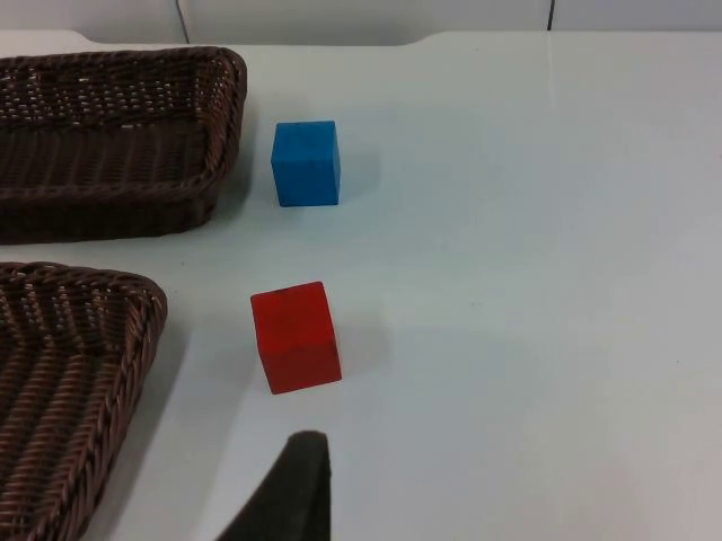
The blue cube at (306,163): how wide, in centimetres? 5.3 cm
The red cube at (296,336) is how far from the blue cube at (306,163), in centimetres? 16.9 cm
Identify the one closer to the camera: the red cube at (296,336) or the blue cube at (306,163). the red cube
